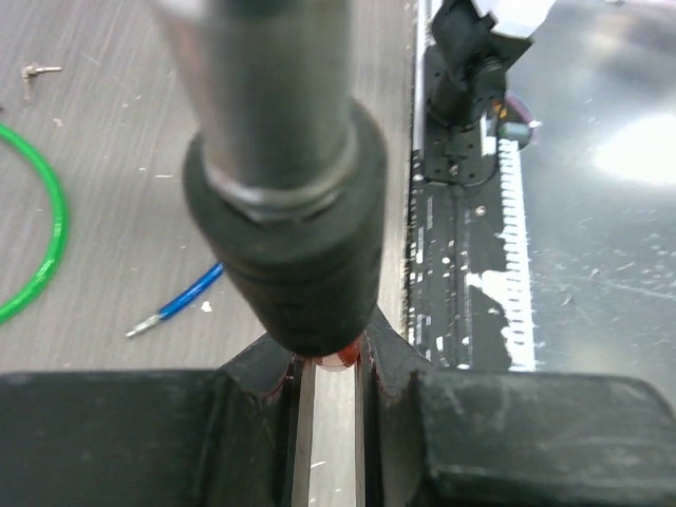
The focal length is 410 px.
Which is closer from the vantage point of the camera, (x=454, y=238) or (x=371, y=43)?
(x=454, y=238)

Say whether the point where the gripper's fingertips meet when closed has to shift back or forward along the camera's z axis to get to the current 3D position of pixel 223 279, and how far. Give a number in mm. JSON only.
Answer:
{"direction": "forward", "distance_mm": 265}

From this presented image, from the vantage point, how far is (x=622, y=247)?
0.468 metres

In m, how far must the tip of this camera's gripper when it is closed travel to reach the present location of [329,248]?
0.098

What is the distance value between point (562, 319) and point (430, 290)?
142 millimetres

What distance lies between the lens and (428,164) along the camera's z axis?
1.548ft

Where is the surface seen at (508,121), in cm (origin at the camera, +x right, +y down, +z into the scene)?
(20.4, -16.0, 49.4)

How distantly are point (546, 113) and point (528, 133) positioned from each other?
67 mm

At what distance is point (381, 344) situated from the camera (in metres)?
0.097

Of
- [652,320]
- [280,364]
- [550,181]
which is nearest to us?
[280,364]

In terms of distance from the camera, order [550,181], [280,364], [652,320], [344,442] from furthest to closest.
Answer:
[550,181] > [652,320] > [344,442] > [280,364]

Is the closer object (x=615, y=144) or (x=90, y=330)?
(x=90, y=330)

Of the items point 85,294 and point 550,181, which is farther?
point 550,181

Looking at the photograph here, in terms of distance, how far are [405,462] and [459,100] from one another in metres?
0.454

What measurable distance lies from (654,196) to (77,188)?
66.1 centimetres

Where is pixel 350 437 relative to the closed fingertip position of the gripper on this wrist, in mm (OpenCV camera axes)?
(13, 149, 226)

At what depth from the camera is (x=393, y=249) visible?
17.43 inches

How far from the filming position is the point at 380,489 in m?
0.071

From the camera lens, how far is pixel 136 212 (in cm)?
42.9

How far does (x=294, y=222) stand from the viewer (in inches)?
2.03

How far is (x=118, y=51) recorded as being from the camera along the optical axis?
497 millimetres

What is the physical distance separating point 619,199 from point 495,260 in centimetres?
18.7

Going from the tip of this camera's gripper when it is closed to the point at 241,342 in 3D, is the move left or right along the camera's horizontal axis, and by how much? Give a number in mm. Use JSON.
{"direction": "left", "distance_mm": 90}

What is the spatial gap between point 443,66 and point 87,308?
0.491 metres

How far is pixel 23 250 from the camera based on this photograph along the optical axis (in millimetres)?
404

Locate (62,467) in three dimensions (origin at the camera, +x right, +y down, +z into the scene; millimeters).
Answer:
(-20, 16, 30)

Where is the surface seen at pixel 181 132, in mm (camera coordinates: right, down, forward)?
(-178, -139, 466)
